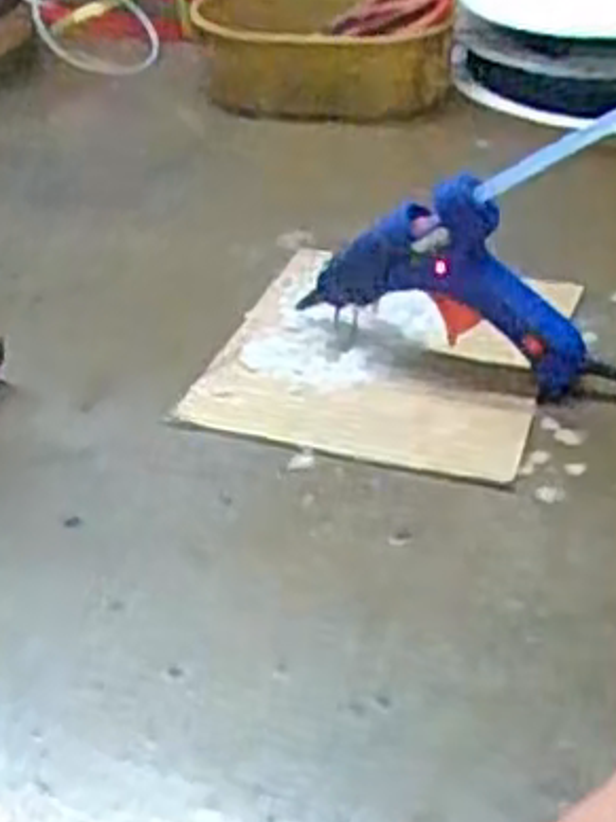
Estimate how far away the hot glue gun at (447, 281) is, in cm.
61.4
